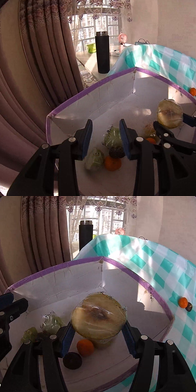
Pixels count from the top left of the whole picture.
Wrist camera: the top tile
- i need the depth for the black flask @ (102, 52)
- Looks like 0.404 m.
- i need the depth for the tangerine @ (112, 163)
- Looks like 0.165 m.
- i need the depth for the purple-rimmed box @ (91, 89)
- Looks like 0.237 m.
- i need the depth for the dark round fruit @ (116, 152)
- Looks like 0.171 m.
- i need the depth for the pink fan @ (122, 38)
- Looks like 0.642 m.
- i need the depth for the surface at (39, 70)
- Looks like 0.586 m.
